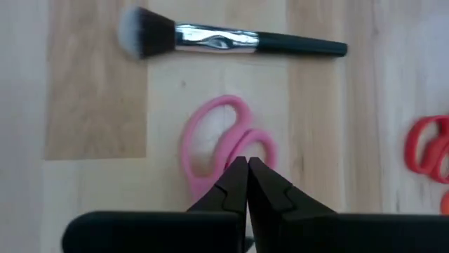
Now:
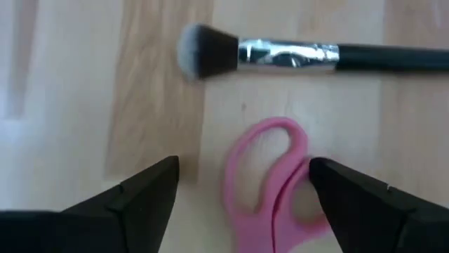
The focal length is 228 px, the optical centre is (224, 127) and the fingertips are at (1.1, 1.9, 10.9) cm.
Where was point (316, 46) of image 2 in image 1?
[240, 32]
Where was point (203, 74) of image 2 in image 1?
[146, 53]
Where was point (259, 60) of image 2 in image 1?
[194, 42]
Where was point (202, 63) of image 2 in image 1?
[145, 43]
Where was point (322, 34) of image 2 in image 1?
[243, 23]
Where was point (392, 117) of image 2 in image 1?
[297, 88]
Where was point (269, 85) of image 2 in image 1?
[204, 64]
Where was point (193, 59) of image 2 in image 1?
[136, 39]
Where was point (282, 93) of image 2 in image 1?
[215, 71]
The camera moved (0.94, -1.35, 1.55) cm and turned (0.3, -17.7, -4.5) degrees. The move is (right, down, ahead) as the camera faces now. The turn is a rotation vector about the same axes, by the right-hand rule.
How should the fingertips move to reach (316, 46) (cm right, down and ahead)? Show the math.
Match in image 1: (240, 32)
Lens distortion: small
Corrected for the turn = (240, 32) rotated by (-0.3, 17.7, 4.5) degrees = (323, 31)
Shift in y = 31 - 46 = -15 px
Pixels from centre = 31 - 127 = -96 px
Depth = (focal length * move down - pixels from centre * move ahead) / shift = (228 * (-1.35) - (-96) * 1.55) / (-15) = (-307.8 - (-148.8)) / (-15) = -159 / (-15) = 10.6 cm
Right of the camera = (x - centre x) * depth / focal length = (316 - 224) * 10.6 / 228 = 4.3 cm
Down from the camera = (y - centre y) * depth / focal length = (46 - 127) * 10.6 / 228 = -3.8 cm
Offset = (right, down, depth) - fingertips = (4.3, -3.8, 10.6) - (1.1, 1.9, 10.9) = (3.2, -5.7, -0.3) cm
Between the fingers? no
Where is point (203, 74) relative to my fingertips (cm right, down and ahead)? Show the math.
Match in image 1: (146, 53)
Lens distortion: small
Corrected for the turn = (146, 53) rotated by (-0.3, 17.7, 4.5) degrees = (225, 55)
Shift in x = 225 - 203 = 22 px
Pixels from centre = 225 - 224 = 1 px
Depth = (focal length * move right - pixels from centre * move ahead) / shift = (228 * 0.94 - 1 * 1.55) / 22 = (214.32 - 1.55) / 22 = 212.77 / 22 = 9.7 cm
Right of the camera = (x - centre x) * depth / focal length = (203 - 224) * 9.7 / 228 = -0.9 cm
Down from the camera = (y - centre y) * depth / focal length = (74 - 127) * 9.7 / 228 = -2.3 cm
Offset = (right, down, depth) - fingertips = (-0.9, -2.3, 9.7) - (1.1, 1.9, 10.9) = (-2.0, -4.2, -1.2) cm
Between the fingers? no
